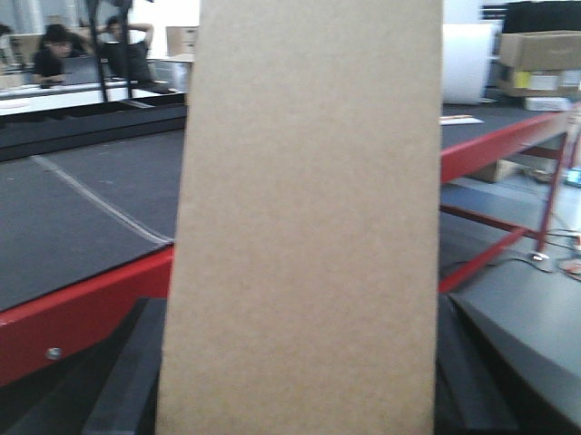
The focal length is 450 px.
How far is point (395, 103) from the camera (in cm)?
8.6
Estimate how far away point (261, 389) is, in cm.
8.1
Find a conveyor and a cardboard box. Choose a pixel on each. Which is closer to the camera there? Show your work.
Conveyor: at (83, 218), depth: about 87.7 cm
Cardboard box: at (309, 200), depth: about 8.3 cm
Depths: 8.3 < 87.7
Closer to the camera: cardboard box
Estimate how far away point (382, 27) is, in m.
0.089
